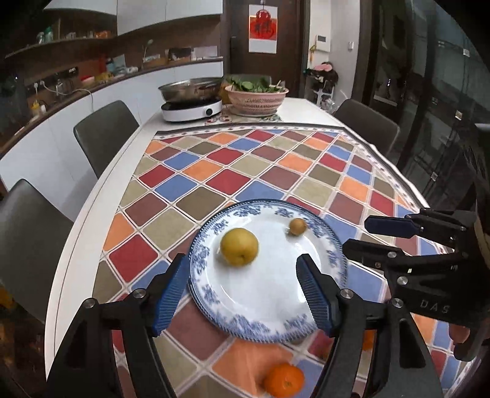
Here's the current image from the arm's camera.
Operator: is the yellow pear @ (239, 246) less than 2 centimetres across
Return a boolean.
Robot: False
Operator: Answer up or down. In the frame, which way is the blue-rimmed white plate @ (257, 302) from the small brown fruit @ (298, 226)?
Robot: Down.
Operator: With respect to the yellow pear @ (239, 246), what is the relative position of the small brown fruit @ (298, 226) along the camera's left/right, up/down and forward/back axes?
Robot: Right by 8.5 centimetres, up by 1.9 centimetres, forward by 4.5 centimetres.
